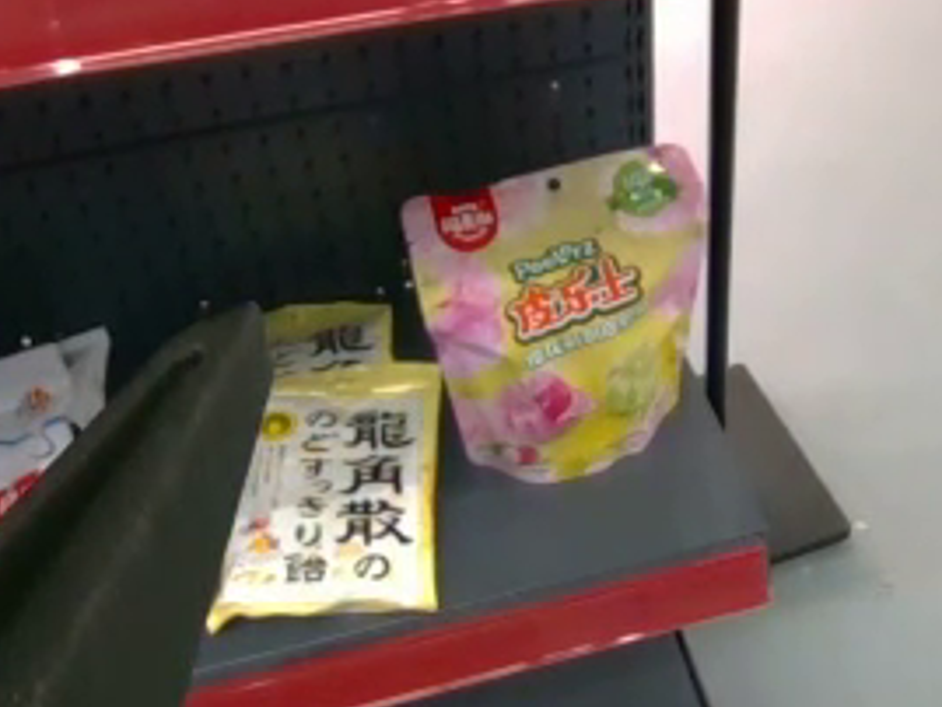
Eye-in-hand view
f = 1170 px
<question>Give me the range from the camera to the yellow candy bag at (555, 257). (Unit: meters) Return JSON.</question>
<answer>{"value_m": 0.658}</answer>
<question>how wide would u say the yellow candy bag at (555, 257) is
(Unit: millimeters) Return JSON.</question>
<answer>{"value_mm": 158}</answer>
